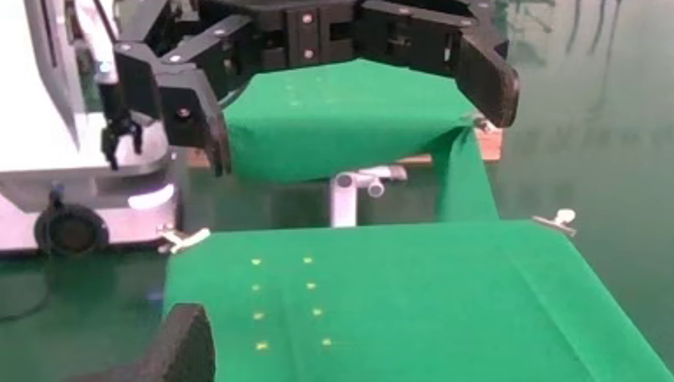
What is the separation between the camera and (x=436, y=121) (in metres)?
1.512

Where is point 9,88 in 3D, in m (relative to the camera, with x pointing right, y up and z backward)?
(-0.797, 0.244, -1.988)

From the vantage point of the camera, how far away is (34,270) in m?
2.101

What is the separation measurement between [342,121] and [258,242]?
47.3cm

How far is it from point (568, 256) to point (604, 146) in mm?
2002

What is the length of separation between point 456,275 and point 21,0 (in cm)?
137.3

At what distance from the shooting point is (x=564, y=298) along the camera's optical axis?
0.959 meters

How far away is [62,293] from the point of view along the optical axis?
6.565 feet

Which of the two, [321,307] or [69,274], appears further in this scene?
[69,274]

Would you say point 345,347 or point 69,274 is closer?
point 345,347

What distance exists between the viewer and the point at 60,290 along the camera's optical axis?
2.013 m

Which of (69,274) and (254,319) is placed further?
(69,274)

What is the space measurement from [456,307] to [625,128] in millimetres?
2373

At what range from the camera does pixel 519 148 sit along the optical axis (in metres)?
2.939

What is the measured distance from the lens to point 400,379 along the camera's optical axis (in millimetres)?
828

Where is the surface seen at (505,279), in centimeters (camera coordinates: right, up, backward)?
(22.6, -11.9, -100.4)

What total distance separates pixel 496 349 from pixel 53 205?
5.059 ft

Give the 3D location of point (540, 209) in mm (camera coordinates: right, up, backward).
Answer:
(680, -62, -2512)

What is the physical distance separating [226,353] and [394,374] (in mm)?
194

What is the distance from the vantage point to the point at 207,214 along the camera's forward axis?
7.934ft

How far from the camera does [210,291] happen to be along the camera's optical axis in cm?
98.9
